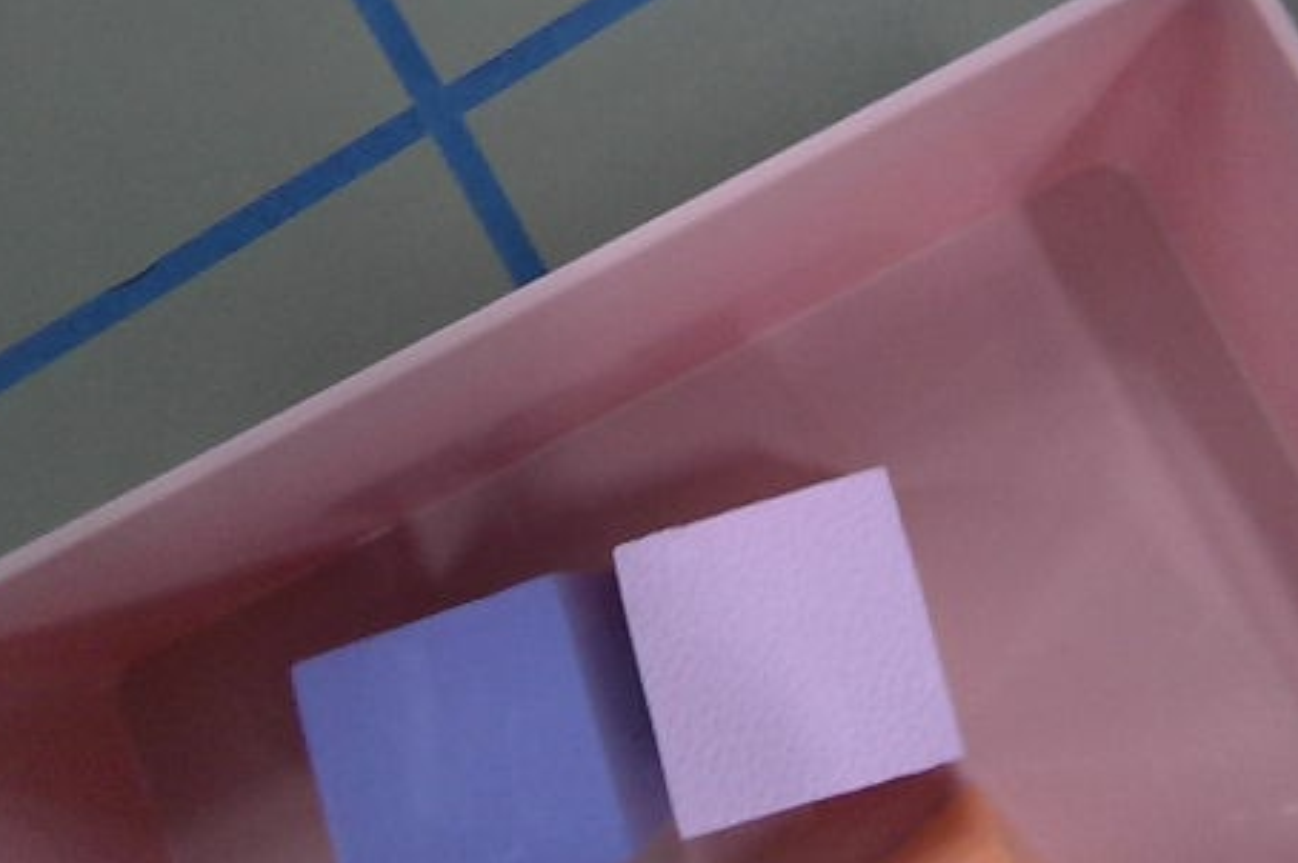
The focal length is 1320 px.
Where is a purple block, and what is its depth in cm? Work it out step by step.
Position in the image: (776, 615)
Opposite edges: (741, 510), (824, 795)
Size in the image = √((824 − 741)² + (795 − 510)²) = 297 px
True size ≈ 6.1 cm
Depth = focal length × true size / size in the image = 1320 × 6.1 / 297 = 27.1 cm
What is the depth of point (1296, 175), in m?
0.267
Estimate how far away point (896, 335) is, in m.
0.348
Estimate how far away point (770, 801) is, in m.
0.271
